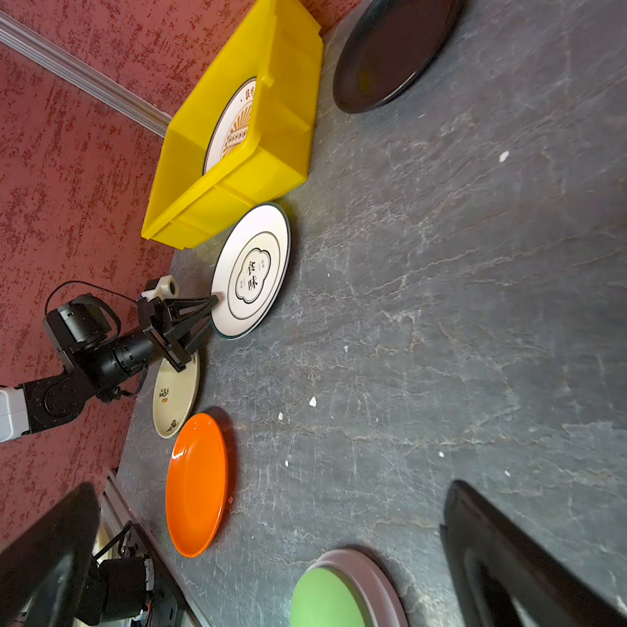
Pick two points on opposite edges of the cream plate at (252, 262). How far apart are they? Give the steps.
Real size ≈ 17.8 cm
Edge pixels: (227, 337), (272, 203)
Apparent size = √((272 − 227)² + (337 − 203)²) = 141 px
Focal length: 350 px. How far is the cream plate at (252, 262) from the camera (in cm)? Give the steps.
Distance from the camera = focal length × real size / apparent size = 350 × 17.8 / 141 = 44.2 cm
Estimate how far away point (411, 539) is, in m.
0.236
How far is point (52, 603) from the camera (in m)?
0.083
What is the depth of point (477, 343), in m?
0.235
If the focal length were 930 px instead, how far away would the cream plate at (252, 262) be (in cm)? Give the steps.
Distance from the camera = focal length × real size / apparent size = 930 × 17.8 / 141 = 117.4 cm
